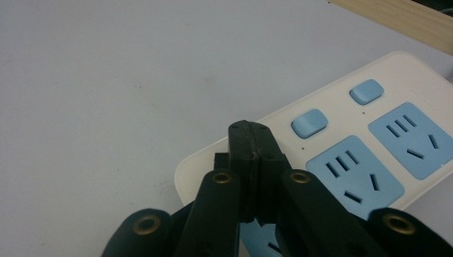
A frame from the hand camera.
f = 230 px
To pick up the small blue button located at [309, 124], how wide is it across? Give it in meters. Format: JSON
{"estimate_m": 0.01}
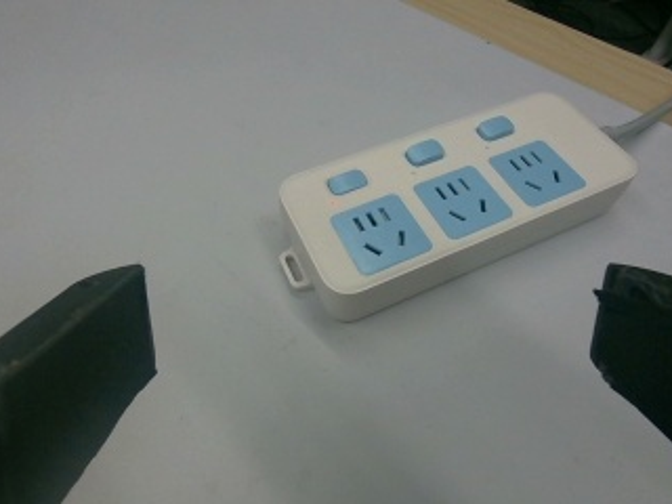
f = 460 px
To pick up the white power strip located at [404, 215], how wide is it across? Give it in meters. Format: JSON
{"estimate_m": 0.07}
